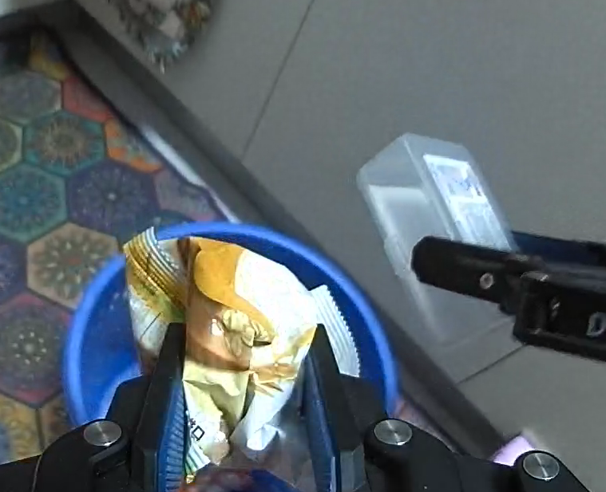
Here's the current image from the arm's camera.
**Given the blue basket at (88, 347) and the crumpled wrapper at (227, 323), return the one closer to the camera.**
crumpled wrapper

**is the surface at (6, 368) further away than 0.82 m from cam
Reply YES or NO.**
NO.

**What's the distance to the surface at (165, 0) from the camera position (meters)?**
0.536

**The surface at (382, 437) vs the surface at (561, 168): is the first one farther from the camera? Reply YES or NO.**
NO.

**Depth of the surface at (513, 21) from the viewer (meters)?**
0.359

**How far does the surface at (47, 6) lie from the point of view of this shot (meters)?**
0.722

